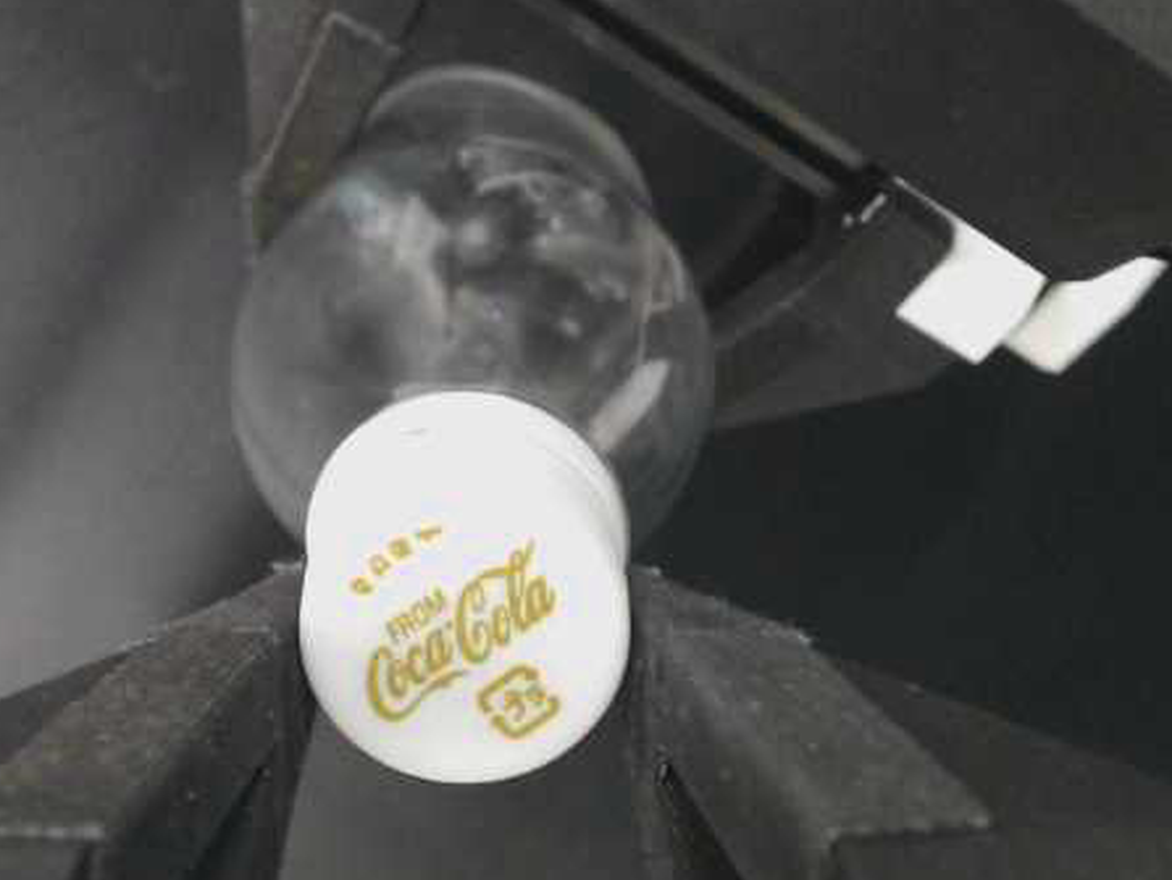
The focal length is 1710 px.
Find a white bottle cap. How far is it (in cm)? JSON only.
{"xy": [466, 623], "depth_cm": 14.0}
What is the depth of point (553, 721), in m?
0.143
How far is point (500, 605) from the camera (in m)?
0.139
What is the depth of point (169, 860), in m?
0.110
